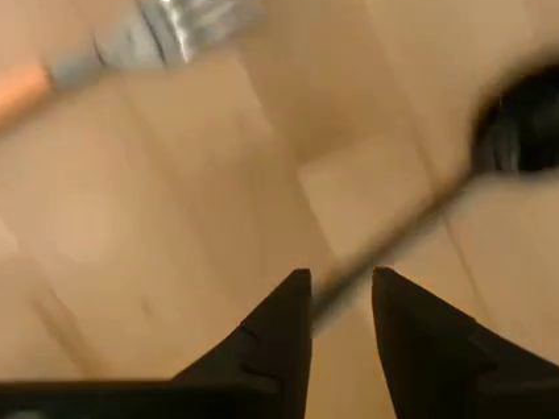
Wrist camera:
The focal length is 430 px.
Say the depth of pixel 377,397.
18.9 cm
Pixel 293,335 and pixel 415,215: which is further from the camera?
pixel 415,215
Check which of pixel 152,79 and pixel 468,121 is farther from the camera.
pixel 152,79
